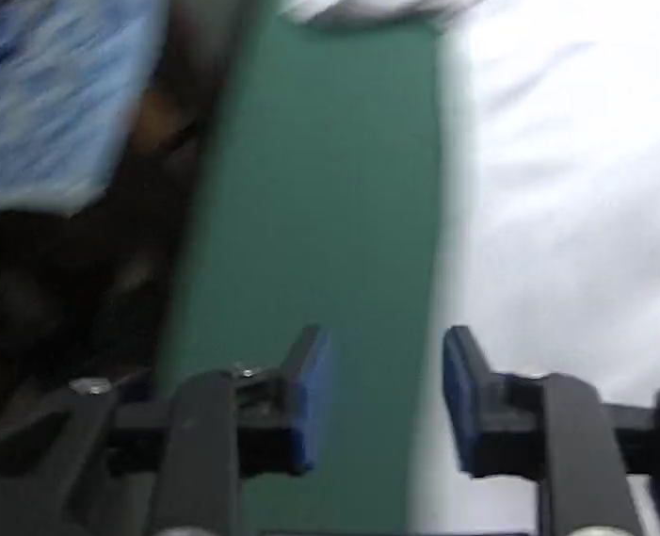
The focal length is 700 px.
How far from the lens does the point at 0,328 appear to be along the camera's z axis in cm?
120.2

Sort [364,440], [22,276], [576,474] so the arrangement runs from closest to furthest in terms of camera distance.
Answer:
[576,474], [364,440], [22,276]

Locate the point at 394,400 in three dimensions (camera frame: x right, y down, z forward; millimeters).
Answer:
(27, 57, 298)

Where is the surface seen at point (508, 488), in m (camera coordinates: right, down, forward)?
(0.067, 0.087, 0.258)

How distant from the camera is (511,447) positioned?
105mm

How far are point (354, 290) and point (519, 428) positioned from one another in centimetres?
23.0

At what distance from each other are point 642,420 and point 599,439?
1.8cm

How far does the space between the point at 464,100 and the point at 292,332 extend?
151 mm

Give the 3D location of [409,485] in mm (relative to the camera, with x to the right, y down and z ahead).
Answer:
(30, 89, 276)

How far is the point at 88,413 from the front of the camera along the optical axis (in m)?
0.10

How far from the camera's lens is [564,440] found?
88mm

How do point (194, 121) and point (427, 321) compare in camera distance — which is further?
point (194, 121)

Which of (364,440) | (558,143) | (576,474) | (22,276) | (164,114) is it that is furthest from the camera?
(22,276)

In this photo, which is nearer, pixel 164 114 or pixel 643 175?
pixel 643 175

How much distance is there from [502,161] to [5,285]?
1.12 metres

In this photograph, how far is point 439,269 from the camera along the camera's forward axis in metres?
0.32

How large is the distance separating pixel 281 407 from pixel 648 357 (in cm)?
20.1

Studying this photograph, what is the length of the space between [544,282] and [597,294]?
2.4 cm

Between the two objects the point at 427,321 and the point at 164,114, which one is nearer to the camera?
the point at 427,321

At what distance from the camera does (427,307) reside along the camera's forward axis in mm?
315

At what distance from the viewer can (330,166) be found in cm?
37.7

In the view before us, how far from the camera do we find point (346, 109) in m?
0.40

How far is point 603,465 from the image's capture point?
0.08 m
